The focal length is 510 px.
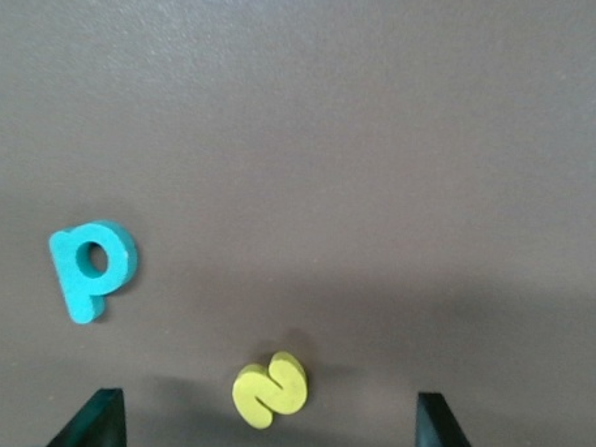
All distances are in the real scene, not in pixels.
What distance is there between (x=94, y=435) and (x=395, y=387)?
9.7 centimetres

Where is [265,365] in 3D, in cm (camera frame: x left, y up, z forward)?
(1.1, -4.9, 17.6)

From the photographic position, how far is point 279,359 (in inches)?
6.65

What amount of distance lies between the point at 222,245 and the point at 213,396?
0.054 m

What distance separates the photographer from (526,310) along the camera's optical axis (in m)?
0.169

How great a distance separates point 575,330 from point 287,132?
11.9 cm

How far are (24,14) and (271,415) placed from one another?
0.511ft

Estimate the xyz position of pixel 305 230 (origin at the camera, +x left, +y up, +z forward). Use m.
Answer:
(-0.003, -0.002, 0.170)

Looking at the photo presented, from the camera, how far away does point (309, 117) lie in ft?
0.543

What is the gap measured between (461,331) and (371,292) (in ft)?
0.111

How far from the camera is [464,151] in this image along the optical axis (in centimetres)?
16.4

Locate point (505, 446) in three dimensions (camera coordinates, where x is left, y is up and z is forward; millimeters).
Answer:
(-73, -78, 175)

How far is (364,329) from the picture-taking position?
173 mm

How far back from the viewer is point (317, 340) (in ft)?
0.571

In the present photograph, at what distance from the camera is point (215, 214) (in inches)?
6.71

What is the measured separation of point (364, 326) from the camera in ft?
0.566

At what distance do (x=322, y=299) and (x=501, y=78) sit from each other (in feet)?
0.306

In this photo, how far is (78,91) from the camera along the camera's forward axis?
0.551 ft
